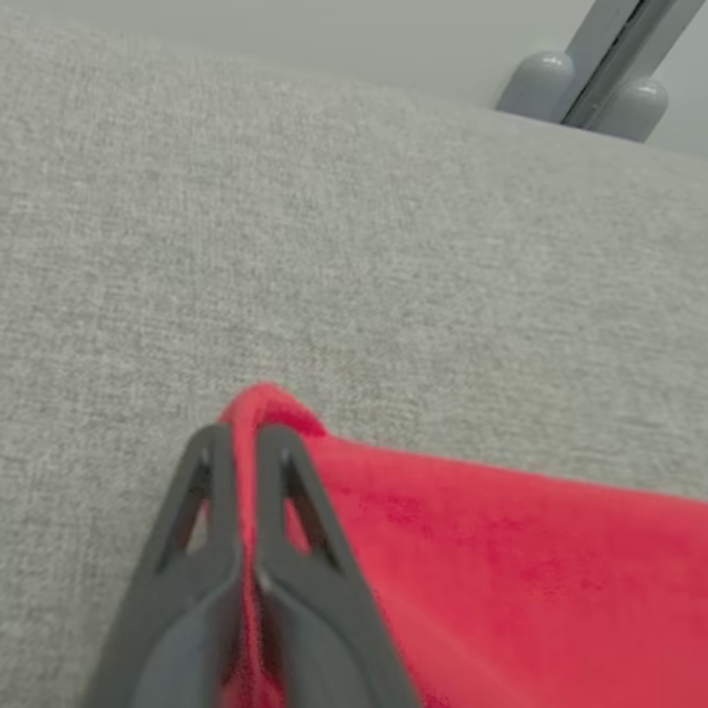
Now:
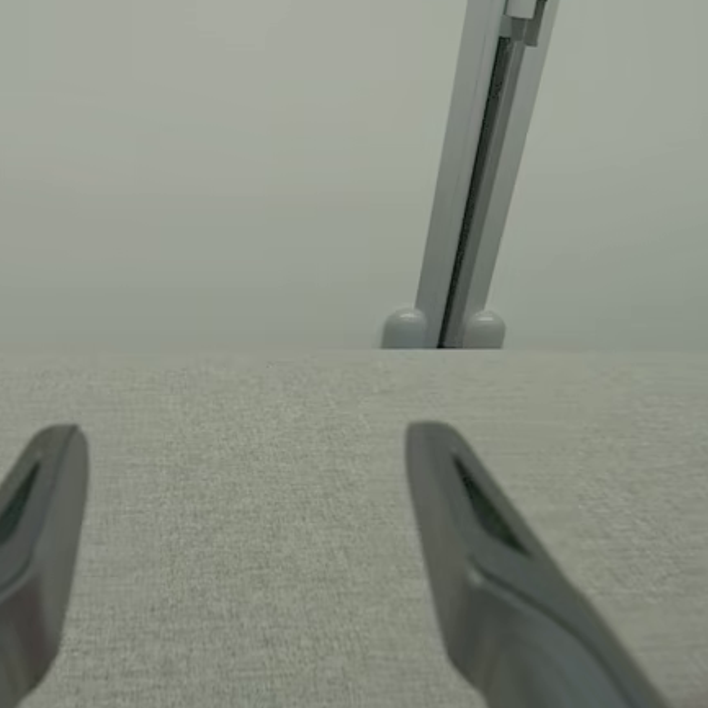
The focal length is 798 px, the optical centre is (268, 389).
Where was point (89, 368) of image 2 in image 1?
[166, 86]
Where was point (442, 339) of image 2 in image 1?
[564, 109]
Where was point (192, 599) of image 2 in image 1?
out of view
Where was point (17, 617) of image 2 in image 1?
on the gripper
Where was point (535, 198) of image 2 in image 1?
out of view
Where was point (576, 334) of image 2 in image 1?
out of view
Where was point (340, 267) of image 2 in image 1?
out of view
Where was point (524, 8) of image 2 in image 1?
out of view
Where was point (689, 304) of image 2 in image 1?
out of view
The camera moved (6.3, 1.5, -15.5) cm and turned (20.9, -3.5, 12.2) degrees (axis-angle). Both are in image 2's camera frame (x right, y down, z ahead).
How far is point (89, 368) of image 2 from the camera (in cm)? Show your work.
Same point in image 1: (166, 86)
Lens distortion: small
Corrected for the turn = (166, 86) rotated by (-20.9, 3.5, -12.2) degrees = (192, 410)
Parallax in x = 192 - 89 = 103 px
Pixels from centre = 192 - 268 = -76 px
Depth = (focal length * move right - pixels from centre * move ahead) / parallax = (798 * 6.3 - (-76) * (-15.5)) / 103 = (5027.4 - 1178) / 103 = 3849.4 / 103 = 37.4 cm
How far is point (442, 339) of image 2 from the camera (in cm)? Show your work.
Same point in image 1: (564, 109)
Lens distortion: small
Corrected for the turn = (564, 109) rotated by (-20.9, 3.5, -12.2) degrees = (565, 349)
Parallax in x = 565 - 442 = 123 px
Pixels from centre = 565 - 268 = 297 px
Depth = (focal length * move right - pixels from centre * move ahead) / parallax = (798 * 6.3 - 297 * (-15.5)) / 123 = (5027.4 - (-4603.5)) / 123 = 9630.9 / 123 = 78.3 cm
